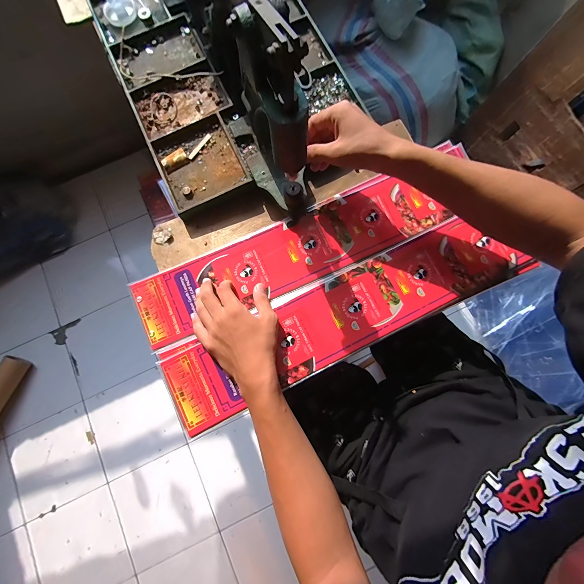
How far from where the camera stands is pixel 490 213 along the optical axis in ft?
1.114

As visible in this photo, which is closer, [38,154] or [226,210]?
[226,210]

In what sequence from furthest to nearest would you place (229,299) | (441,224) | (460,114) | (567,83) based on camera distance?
(460,114)
(567,83)
(441,224)
(229,299)

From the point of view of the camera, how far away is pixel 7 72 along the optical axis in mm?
1013

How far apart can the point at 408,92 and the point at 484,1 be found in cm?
53.5

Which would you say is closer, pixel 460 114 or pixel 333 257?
pixel 333 257

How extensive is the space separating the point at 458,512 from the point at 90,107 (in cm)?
164.0

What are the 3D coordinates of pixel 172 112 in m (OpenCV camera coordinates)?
(-0.212, -0.318, 0.498)

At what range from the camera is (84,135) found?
3.934 ft

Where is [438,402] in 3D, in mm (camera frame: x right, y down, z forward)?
(227, 170, 433)

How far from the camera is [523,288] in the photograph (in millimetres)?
1091

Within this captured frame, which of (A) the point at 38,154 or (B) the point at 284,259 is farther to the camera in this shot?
(A) the point at 38,154

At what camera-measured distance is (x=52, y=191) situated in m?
1.298

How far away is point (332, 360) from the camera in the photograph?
1.316 ft

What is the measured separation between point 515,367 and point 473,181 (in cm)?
105.8

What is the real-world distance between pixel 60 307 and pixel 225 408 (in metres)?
1.248

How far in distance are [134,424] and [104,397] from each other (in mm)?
188

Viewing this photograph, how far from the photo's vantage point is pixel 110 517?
106.4 centimetres

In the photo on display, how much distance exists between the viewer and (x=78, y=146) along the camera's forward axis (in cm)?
122.1

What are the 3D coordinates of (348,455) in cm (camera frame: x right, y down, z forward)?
(9.3, 27.2, 46.7)

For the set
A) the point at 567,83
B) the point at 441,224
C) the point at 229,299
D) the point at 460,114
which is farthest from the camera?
the point at 460,114

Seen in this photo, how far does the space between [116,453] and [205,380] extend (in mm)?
1046

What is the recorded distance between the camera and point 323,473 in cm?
34.6
